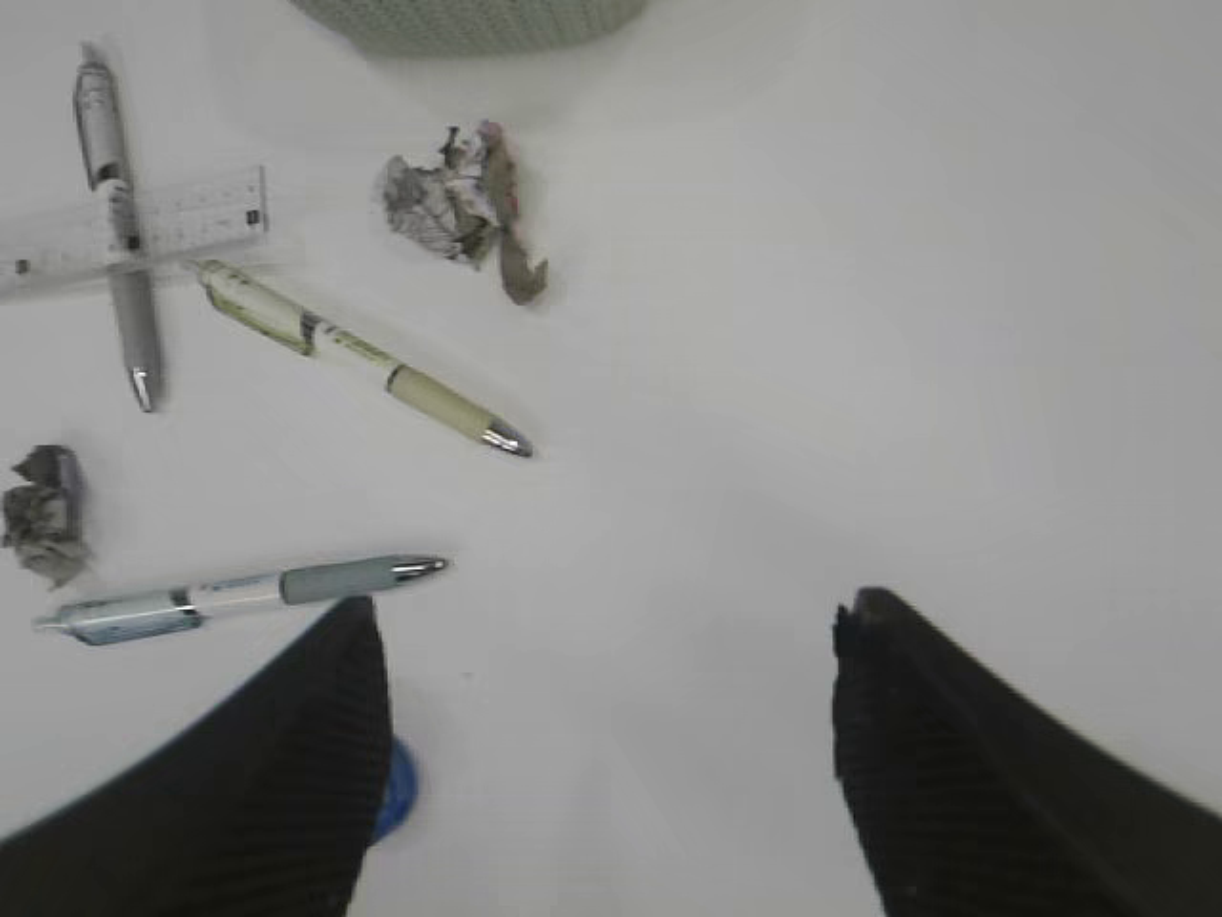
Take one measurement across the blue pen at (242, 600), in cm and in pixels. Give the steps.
Physical span ≈ 14.4 cm
Edges: (47, 630), (445, 569)
Span in pixels = √((445 - 47)² + (630 - 569)²) = 403 px
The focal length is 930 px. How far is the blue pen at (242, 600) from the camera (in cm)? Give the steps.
Depth = focal length · physical span / span in pixels = 930 · 14.4 / 403 = 33.2 cm
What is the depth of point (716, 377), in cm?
31.5
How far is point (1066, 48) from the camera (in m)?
0.315
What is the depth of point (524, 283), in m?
0.323
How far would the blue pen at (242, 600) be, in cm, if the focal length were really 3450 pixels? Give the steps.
Depth = focal length · physical span / span in pixels = 3450 · 14.4 / 403 = 123.3 cm
